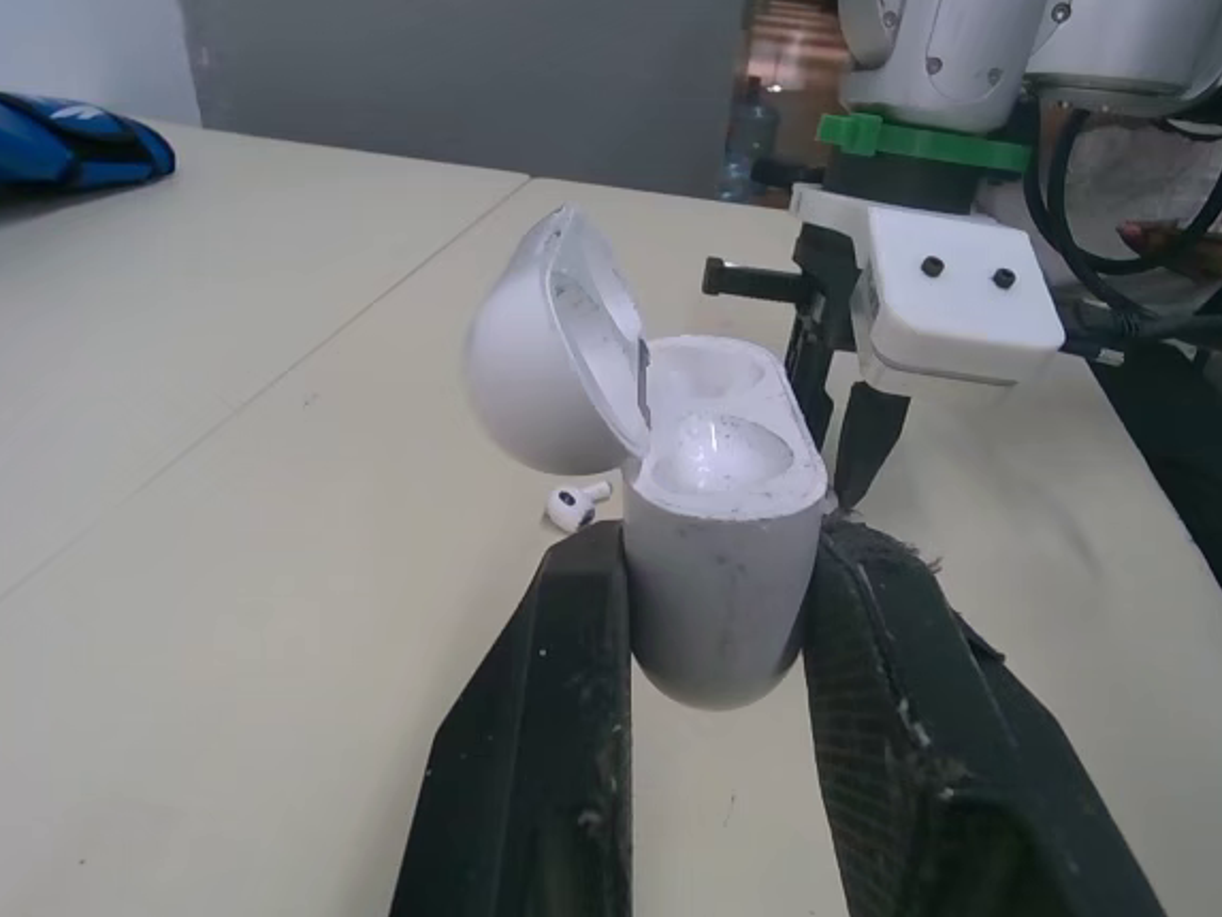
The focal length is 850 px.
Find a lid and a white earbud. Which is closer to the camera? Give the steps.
Lid: pixel (553, 340), depth ≈ 7.6 cm
White earbud: pixel (568, 504), depth ≈ 29.7 cm
Depths: 7.6 < 29.7
Closer: lid
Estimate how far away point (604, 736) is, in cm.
6.3
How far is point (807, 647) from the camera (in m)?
0.09
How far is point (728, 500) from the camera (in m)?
0.08
